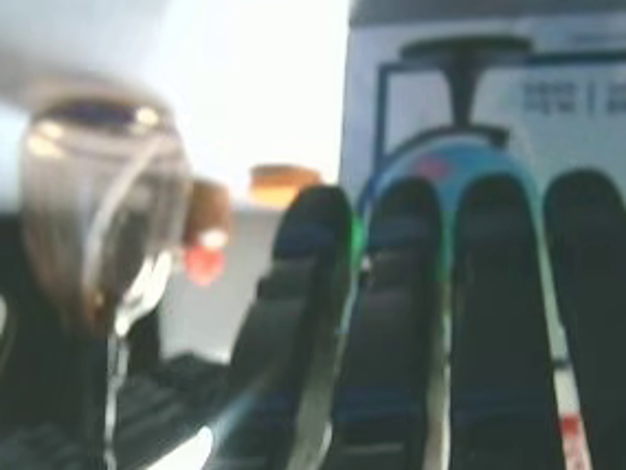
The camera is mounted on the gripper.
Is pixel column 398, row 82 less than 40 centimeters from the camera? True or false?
true

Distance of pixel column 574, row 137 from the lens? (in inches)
8.5 inches

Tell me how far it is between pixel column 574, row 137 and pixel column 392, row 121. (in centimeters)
5.5 centimeters

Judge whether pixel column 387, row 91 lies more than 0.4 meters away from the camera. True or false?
false

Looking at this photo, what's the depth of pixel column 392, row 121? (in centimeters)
23.1 centimeters

